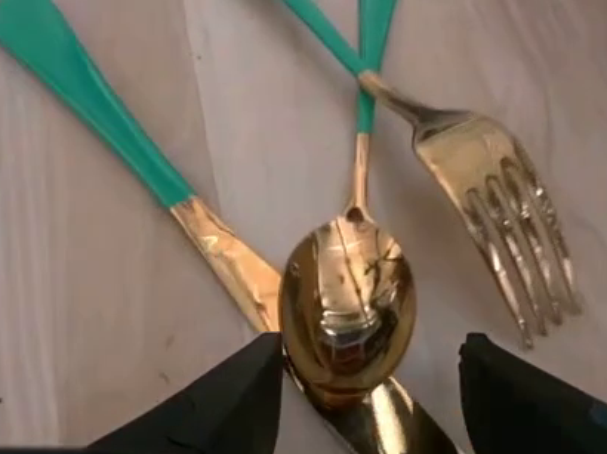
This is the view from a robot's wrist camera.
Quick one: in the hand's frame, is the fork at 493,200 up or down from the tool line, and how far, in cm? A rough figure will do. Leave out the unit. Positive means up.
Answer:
3
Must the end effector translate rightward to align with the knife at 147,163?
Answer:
No.
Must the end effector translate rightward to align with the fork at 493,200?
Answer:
Yes.
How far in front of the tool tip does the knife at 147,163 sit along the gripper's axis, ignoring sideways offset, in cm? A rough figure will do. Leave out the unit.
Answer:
5
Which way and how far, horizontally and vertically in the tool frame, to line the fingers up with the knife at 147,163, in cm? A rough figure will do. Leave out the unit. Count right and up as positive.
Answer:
-6, 4
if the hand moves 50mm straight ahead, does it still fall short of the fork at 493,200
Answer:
No.
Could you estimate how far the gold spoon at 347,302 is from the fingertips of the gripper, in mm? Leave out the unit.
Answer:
13
